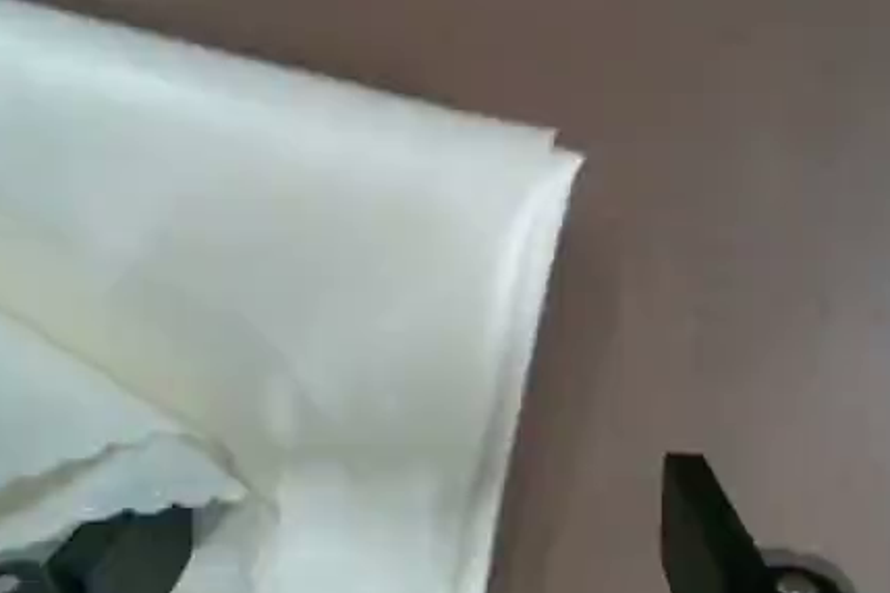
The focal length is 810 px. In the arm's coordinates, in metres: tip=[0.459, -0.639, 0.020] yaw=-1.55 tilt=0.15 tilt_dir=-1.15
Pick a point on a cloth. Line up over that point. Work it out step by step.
Cloth: at (243, 285)
Spot straight below the gripper: (431, 465)
Error right in the image ≈ -0.034 m
Error up in the image ≈ 0.037 m
Image right, in the arm's axes = (cos(yaw), sin(yaw)) = (cos(-1.55), sin(-1.55)) = (0.021, -1.000)
Image up, in the arm's axes = (-sin(yaw), cos(yaw)) = (1.000, 0.021)
Move = error right * image right + error up * image up = -0.034 * (0.021, -1.000) + 0.037 * (1.000, 0.021) = (0.036, 0.035) m
New position = tip + move = (0.459, -0.639) + (0.036, 0.035) = (0.495, -0.604) m
Distance to move = sqrt(0.036^2 + 0.035^2) = 0.050 m
Lined up before moving (within 0.02 m)? 0.050 >= 0.02, so no
